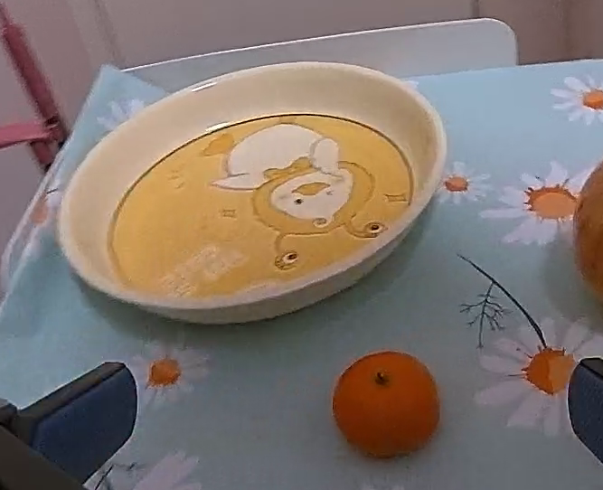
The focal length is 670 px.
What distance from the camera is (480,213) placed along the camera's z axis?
0.33 meters

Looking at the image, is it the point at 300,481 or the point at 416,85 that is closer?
the point at 300,481

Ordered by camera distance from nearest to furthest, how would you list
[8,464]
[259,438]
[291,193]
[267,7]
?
[8,464] → [259,438] → [291,193] → [267,7]

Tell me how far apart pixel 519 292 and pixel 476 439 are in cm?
7.7

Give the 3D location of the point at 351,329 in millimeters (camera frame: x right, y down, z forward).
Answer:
(21, 36, 287)

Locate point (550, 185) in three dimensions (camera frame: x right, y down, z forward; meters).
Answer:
(0.128, -0.030, 0.331)

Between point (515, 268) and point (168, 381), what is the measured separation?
6.35 inches

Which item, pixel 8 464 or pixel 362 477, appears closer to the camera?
pixel 8 464

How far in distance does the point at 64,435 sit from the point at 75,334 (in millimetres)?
206

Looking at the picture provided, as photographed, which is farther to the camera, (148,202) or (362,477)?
(148,202)

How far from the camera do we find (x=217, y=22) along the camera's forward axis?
1.32m

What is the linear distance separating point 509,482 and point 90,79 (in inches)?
53.16

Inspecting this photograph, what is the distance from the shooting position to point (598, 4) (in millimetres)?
1039

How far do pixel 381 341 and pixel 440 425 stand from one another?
0.05 metres

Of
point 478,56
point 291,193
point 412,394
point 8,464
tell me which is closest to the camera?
point 8,464

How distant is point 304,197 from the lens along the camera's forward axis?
0.35 m

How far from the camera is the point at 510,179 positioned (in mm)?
341

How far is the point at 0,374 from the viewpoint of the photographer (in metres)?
0.28

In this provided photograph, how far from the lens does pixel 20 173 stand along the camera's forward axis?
1115mm

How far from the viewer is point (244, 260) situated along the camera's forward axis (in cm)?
32.3

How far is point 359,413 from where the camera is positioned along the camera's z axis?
227mm

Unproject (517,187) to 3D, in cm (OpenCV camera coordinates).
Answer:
(11.1, -2.9, 33.5)

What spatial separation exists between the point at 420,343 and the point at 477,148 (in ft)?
0.46
